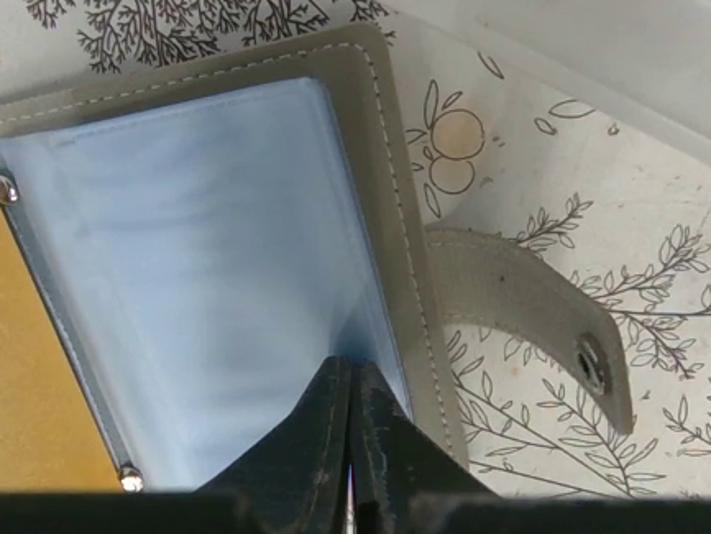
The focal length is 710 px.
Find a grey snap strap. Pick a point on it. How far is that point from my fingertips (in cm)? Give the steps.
Where the fingertips would meet: pixel (350, 376), depth ≈ 14.9 cm
Grey snap strap: pixel (499, 290), depth ≈ 14.6 cm
Forward = object depth - fingertip depth = 14.6 - 14.9 = -0.3 cm
Right of the fingertips ≈ 3.1 cm
Down from the fingertips ≈ -1.8 cm
Straight-line distance = sqrt(forward^2 + right^2 + down^2) = sqrt((-0.3)^2 + 3.1^2 + (-1.8)^2) = 3.6 cm
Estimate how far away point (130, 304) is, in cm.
14.6
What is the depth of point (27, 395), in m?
0.152
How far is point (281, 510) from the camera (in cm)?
7.4
